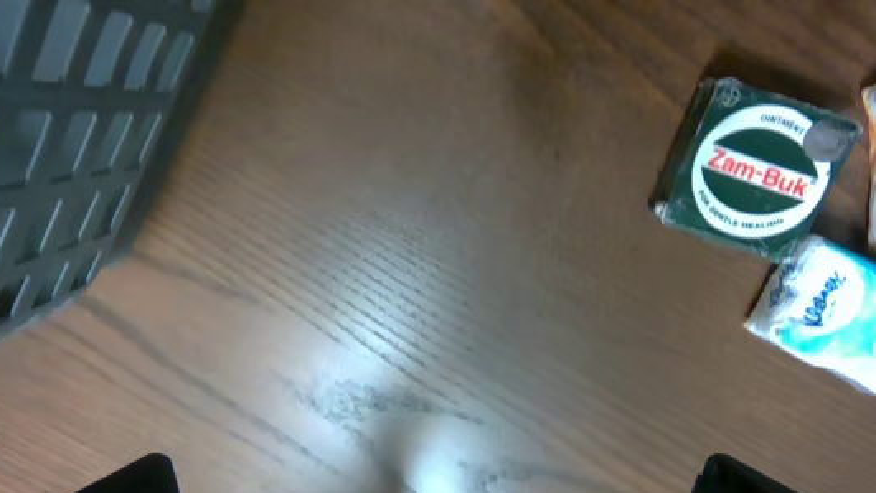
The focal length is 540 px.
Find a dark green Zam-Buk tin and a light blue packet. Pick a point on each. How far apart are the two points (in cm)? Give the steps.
Dark green Zam-Buk tin: pixel (762, 147), depth ~ 22.6 cm
Light blue packet: pixel (850, 314), depth ~ 23.3 cm
Offset in the image plane ~ 8.3 cm
Depth offset = 23.3 - 22.6 = 0.7 cm
Distance = sqrt(offset in the image plane**2 + depth offset**2) = sqrt(8.3**2 + 0.7**2) = 8.3 cm
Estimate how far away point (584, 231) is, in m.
0.269
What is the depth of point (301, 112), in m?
0.273
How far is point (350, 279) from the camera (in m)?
0.292
